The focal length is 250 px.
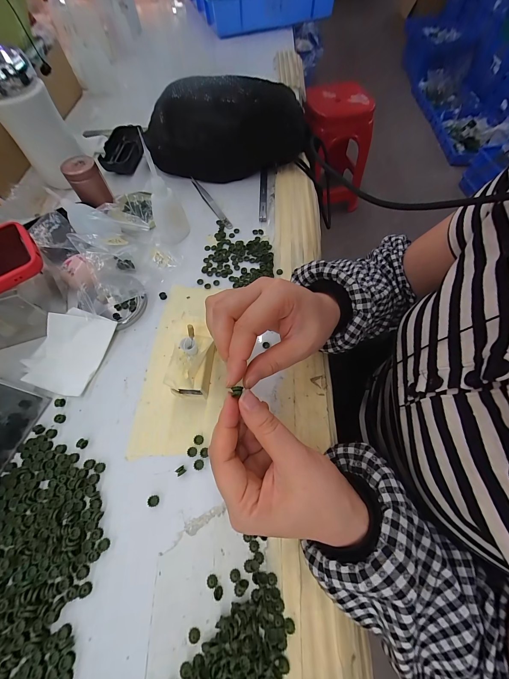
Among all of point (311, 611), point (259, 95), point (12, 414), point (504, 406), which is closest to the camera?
point (504, 406)

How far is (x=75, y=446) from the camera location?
0.784 ft

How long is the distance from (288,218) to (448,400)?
0.981 ft

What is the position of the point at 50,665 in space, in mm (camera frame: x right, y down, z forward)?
(-144, 230, 177)

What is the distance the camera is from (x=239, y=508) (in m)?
0.159

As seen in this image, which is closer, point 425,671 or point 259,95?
point 425,671

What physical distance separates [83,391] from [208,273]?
0.198 meters

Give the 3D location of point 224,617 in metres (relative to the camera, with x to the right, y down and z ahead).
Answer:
(-0.023, 0.208, 0.188)

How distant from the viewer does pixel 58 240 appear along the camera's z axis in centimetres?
33.1

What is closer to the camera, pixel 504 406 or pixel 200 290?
pixel 504 406

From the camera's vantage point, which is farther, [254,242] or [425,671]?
[254,242]

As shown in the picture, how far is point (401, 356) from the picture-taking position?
26.3 centimetres

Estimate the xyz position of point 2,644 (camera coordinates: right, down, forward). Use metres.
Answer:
(-0.181, 0.220, 0.181)

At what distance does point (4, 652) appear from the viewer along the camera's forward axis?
0.180m

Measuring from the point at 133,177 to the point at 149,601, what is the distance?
558 millimetres

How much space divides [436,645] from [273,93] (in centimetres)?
58.6

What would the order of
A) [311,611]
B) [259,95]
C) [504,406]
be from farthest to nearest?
[259,95]
[311,611]
[504,406]

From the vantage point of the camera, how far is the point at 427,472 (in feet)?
0.667

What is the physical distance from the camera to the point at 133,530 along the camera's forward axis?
215 mm

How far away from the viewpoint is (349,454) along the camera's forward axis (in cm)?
21.9

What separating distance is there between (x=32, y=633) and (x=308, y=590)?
0.674 feet

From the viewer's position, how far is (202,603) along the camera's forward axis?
0.637 ft

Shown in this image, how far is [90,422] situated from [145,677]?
0.194 m
